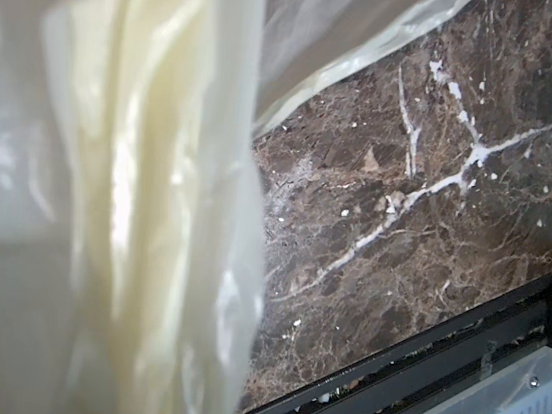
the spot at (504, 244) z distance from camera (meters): 0.39
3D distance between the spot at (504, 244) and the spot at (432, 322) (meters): 0.09
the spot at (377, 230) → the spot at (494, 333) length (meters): 0.16
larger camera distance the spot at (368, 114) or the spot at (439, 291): spot at (439, 291)
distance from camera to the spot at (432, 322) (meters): 0.36
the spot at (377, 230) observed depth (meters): 0.31
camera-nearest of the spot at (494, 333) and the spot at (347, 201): spot at (347, 201)
